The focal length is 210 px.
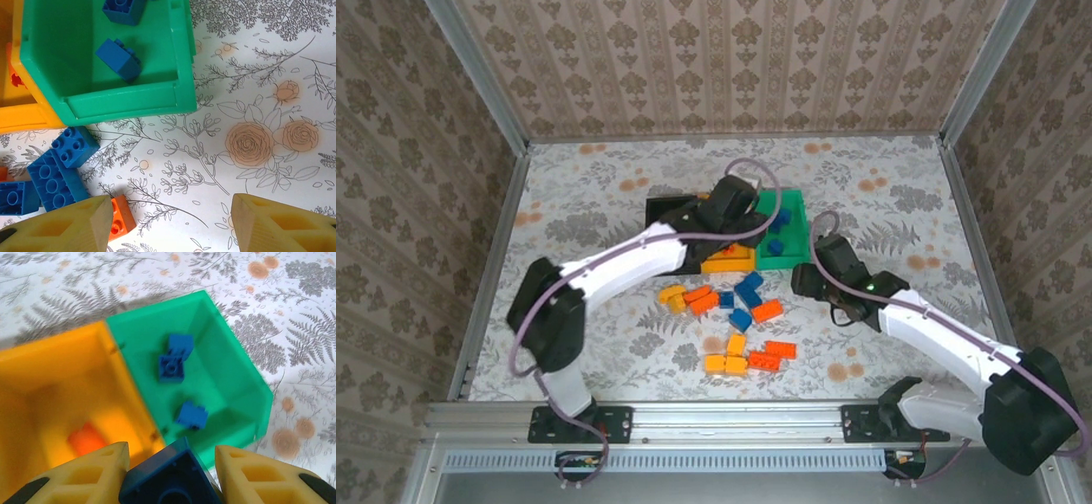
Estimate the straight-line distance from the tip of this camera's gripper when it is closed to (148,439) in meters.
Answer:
0.083

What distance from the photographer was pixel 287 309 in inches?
13.96

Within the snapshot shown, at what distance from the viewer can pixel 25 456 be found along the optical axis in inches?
6.83

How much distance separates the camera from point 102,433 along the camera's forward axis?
0.235m

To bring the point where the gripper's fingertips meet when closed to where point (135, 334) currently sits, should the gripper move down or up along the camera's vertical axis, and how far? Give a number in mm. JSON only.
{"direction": "up", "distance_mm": 84}

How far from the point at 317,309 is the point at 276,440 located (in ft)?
0.859

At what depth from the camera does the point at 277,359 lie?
1.035ft

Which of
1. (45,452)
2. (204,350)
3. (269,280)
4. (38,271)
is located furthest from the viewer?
(269,280)

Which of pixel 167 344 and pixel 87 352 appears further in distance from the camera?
pixel 167 344

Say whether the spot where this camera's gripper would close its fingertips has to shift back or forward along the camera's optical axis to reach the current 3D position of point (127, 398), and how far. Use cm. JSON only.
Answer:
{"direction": "forward", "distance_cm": 9.1}

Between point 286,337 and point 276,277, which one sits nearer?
point 286,337

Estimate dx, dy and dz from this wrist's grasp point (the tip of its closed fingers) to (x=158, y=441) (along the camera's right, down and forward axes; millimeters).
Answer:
(-11, 18, 77)

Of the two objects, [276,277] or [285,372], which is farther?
[276,277]

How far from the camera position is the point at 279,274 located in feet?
1.252

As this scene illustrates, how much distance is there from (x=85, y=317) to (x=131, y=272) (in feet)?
0.359

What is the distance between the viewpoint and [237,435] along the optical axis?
0.220 m

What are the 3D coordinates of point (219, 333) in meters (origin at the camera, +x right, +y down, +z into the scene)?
(0.056, -0.050, 0.230)

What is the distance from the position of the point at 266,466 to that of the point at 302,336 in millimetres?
344

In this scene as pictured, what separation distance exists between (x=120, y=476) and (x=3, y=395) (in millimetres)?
174

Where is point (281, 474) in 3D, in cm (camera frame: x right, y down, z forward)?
(3.5, 3.0, 6.4)

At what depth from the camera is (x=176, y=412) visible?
0.837ft

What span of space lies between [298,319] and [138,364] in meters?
0.312

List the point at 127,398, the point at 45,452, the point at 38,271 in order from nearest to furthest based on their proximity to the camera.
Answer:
the point at 127,398, the point at 45,452, the point at 38,271

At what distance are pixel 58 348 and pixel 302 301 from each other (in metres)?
0.405

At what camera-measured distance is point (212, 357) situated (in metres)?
0.259

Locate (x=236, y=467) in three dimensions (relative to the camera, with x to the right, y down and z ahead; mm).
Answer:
(22, 30, 68)

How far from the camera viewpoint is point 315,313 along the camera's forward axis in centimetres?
36.3
